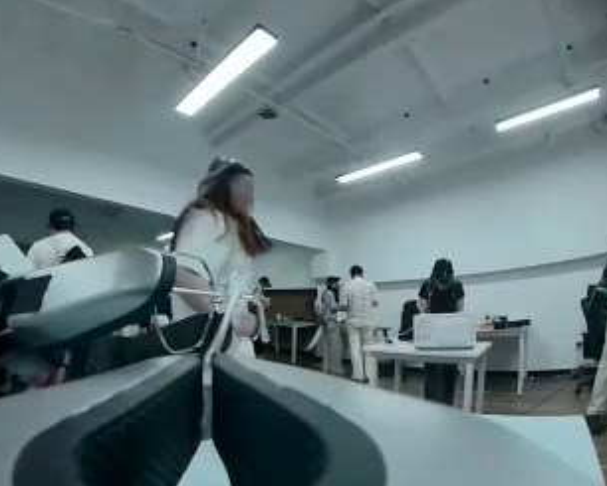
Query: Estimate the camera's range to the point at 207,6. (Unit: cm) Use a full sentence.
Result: The point at 207,6 appears at a camera distance of 221.8 cm.
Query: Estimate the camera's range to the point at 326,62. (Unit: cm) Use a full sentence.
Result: The point at 326,62 appears at a camera distance of 296.3 cm.
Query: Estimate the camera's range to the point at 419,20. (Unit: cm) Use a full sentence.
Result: The point at 419,20 appears at a camera distance of 234.5 cm.
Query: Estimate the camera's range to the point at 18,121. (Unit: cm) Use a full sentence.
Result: The point at 18,121 appears at a camera distance of 213.6 cm.
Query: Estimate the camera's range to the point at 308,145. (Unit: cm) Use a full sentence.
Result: The point at 308,145 appears at a camera distance of 453.0 cm.
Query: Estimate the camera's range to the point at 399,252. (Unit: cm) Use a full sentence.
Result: The point at 399,252 appears at a camera distance of 505.7 cm.
